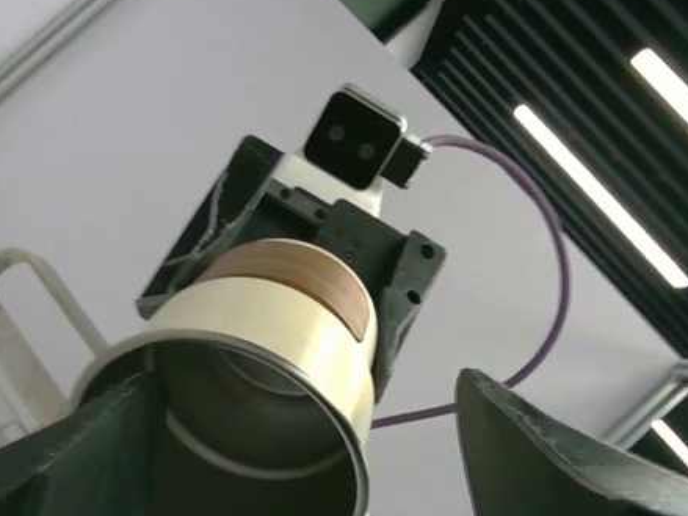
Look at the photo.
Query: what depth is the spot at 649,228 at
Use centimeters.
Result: 287.7 centimeters
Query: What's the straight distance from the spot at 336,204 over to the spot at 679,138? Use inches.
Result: 95.6 inches
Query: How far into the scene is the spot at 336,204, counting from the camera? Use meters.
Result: 0.303 meters
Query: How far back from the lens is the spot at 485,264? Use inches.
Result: 36.0 inches
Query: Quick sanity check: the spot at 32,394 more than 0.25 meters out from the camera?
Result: yes
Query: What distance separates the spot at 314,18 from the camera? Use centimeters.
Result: 95.9 centimeters
